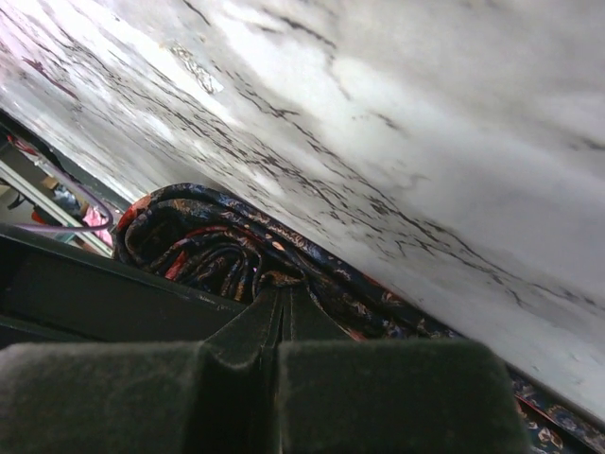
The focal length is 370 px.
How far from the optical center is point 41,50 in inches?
4.75

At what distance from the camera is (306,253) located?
0.379 feet

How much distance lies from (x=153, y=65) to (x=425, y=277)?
75 millimetres

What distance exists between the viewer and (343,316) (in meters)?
0.118

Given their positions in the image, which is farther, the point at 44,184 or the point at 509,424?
the point at 44,184

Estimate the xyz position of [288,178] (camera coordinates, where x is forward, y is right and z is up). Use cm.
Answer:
(8.4, -0.4, 1.1)

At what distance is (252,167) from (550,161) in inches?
2.60

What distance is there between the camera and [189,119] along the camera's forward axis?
0.091 meters

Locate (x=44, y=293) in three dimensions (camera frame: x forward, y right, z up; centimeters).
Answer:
(11.0, -7.8, -1.9)

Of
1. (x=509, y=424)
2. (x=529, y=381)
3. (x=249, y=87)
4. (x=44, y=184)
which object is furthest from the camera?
(x=44, y=184)

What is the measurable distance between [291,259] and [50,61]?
105 mm

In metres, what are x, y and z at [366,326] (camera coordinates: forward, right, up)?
(0.114, 0.019, -0.030)

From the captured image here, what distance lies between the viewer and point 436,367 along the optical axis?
0.033 m

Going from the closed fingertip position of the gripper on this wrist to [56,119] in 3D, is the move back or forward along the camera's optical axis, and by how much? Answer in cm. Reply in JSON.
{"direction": "forward", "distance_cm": 6.5}

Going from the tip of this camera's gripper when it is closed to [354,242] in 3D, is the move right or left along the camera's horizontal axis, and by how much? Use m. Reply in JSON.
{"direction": "right", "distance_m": 0.018}

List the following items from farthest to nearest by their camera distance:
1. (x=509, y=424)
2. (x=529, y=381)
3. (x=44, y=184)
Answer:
(x=44, y=184), (x=529, y=381), (x=509, y=424)

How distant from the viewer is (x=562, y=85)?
32 millimetres

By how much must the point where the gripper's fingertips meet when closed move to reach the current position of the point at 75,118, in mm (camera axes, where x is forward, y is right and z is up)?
(27, -104, 73)

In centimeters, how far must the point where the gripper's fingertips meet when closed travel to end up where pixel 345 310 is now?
3.8

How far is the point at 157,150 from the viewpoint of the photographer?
133mm

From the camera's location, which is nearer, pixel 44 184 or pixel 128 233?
pixel 128 233

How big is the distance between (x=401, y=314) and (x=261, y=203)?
0.052 metres

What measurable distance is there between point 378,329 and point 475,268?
5.1 centimetres

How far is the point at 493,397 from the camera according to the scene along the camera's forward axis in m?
0.031

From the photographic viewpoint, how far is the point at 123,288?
11.5 cm

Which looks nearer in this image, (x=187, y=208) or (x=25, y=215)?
(x=187, y=208)

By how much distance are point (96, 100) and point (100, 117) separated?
0.020m
